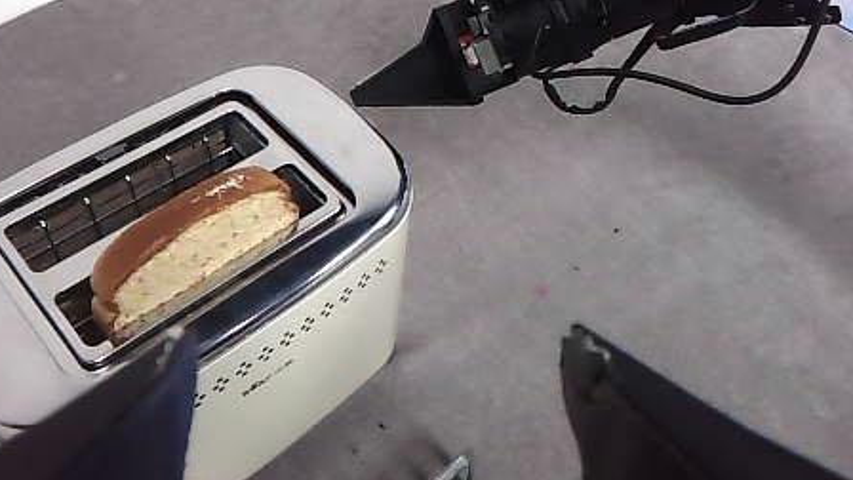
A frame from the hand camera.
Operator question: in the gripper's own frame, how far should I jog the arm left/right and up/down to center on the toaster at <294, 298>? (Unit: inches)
It's 1.7 in left and 5.1 in down.
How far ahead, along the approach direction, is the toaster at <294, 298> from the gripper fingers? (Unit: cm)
The toaster at <294, 298>: 26.3 cm.
